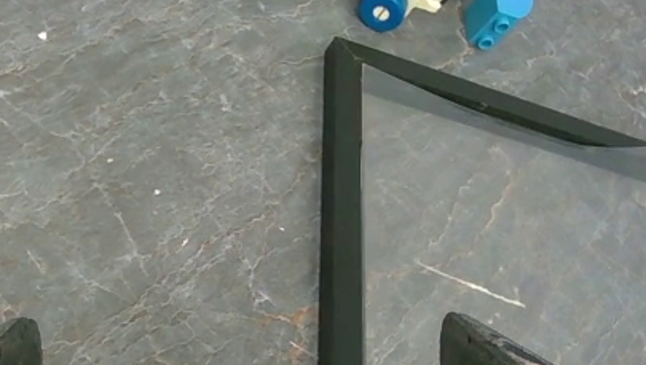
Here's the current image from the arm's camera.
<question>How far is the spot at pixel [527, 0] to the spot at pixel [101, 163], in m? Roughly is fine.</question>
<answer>approximately 0.30m</answer>
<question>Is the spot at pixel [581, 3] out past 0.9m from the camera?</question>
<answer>nope</answer>
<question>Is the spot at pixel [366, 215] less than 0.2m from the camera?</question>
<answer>nope</answer>
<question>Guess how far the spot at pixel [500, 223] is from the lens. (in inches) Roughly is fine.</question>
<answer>approximately 16in</answer>
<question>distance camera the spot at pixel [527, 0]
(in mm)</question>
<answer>approximately 470mm</answer>
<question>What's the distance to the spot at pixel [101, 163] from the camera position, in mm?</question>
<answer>approximately 308mm</answer>
